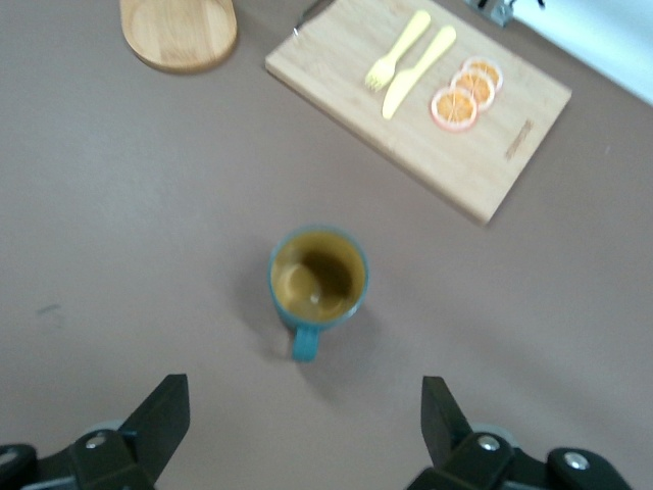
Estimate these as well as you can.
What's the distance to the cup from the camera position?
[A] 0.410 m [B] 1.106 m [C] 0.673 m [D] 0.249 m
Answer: A
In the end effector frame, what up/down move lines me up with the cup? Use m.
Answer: 0.013 m up.
